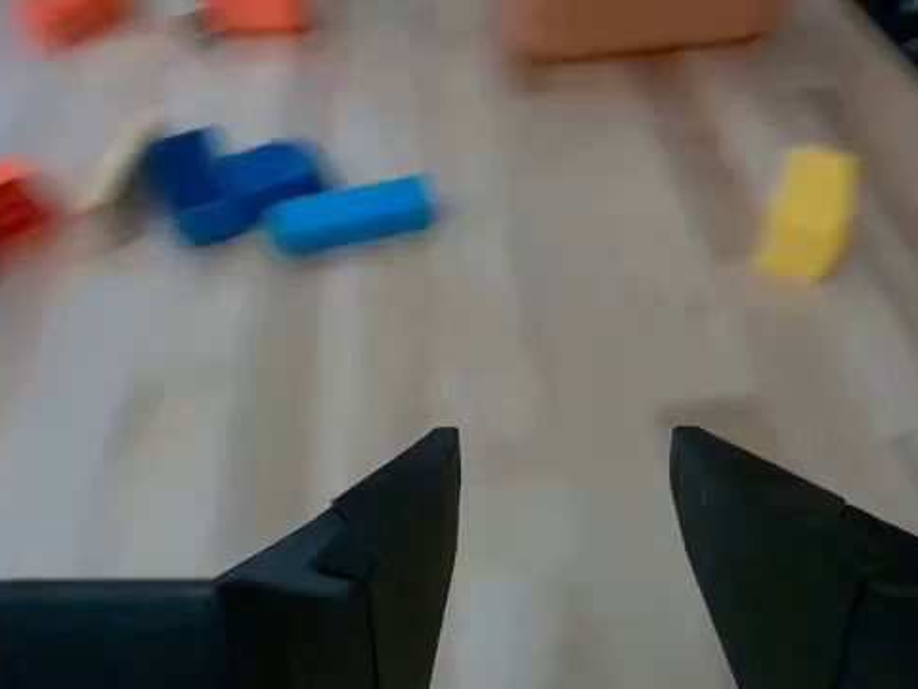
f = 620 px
Any idea how wide the blue brick near (324, 221) is? (in centimeters) Round it. Reply in plain English.
I'd say 3 centimetres.
What's the depth of the blue brick near (324, 221) in this frame? (in centimeters) Round it. Reply in plain English.
30 centimetres or so.
